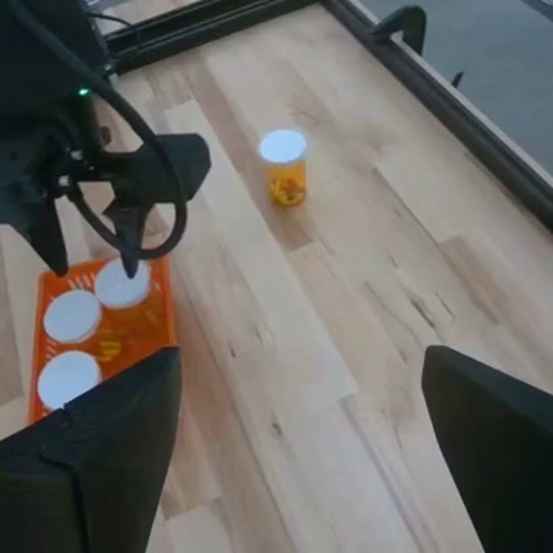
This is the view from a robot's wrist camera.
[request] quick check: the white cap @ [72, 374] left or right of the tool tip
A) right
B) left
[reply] B
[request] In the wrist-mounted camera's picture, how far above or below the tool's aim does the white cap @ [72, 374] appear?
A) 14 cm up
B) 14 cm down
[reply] B
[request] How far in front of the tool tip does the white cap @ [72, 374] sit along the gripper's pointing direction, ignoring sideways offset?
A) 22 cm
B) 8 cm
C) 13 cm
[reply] A
